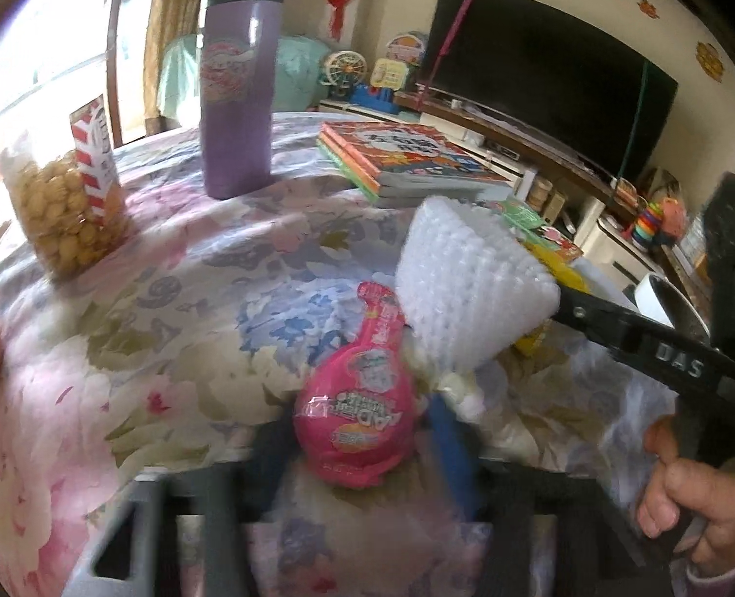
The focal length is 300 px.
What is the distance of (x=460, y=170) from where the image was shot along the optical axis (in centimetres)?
26.9

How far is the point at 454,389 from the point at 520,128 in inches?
57.04

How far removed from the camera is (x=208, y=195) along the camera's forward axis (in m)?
0.215

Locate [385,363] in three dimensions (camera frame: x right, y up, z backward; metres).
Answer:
(0.007, -0.025, -0.116)

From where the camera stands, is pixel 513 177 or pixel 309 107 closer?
pixel 513 177

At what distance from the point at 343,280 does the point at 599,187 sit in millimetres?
1349

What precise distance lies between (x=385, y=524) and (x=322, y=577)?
0.102 feet

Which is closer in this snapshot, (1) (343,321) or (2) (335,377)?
(2) (335,377)

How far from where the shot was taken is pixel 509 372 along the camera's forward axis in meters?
0.140

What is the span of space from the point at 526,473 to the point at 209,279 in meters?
0.171

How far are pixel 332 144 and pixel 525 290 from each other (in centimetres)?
26.4

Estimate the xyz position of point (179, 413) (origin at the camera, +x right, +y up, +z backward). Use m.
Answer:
(-0.078, -0.045, -0.100)

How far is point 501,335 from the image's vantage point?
11.4 centimetres

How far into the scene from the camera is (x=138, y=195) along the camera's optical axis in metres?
0.209

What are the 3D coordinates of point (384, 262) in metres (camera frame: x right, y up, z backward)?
(0.010, 0.021, -0.180)

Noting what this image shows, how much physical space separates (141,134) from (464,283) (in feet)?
7.448

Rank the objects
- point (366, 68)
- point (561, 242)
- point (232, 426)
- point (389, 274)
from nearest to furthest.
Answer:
1. point (232, 426)
2. point (389, 274)
3. point (561, 242)
4. point (366, 68)

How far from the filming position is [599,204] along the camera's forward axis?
3.242 ft

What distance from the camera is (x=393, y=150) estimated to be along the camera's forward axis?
10.65 inches

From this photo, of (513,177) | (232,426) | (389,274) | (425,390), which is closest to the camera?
(232,426)

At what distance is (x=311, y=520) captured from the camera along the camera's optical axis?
3.28 inches

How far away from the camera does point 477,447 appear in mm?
77

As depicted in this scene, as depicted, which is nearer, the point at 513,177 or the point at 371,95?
the point at 513,177
